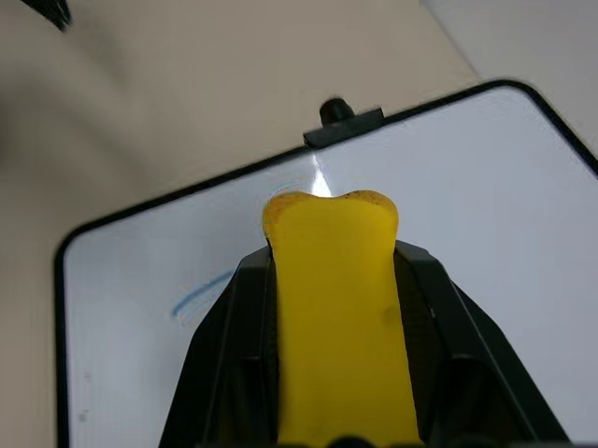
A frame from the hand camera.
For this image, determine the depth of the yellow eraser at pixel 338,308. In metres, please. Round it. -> Depth: 0.08 metres.
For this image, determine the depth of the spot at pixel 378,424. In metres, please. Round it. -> Depth: 0.07 metres.
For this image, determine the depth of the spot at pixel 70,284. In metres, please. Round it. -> Depth: 0.14 metres.
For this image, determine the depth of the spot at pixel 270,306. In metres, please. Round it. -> Depth: 0.07 metres.
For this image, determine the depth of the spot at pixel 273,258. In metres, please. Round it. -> Depth: 0.09 metres.
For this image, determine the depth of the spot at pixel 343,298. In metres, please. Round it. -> Depth: 0.08 metres.
